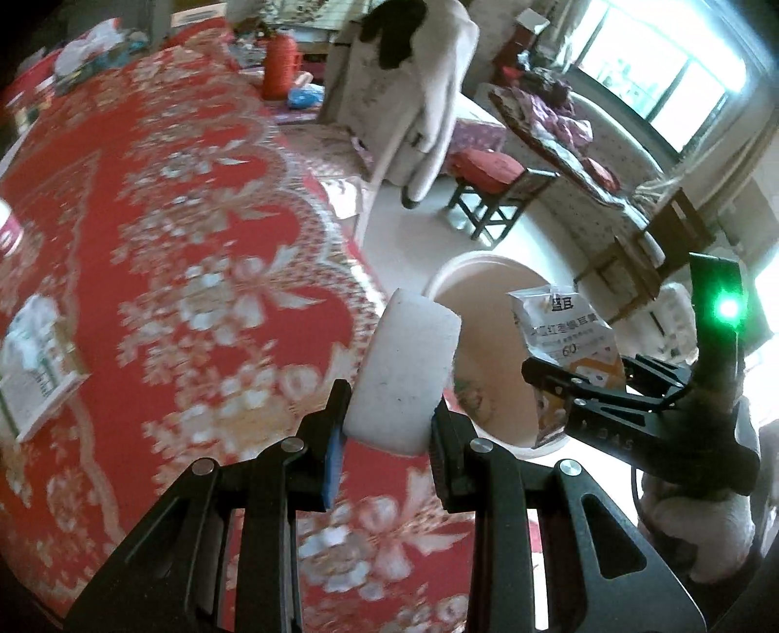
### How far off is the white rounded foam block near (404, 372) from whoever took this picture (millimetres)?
100 mm

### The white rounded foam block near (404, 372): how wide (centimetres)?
3.0 cm

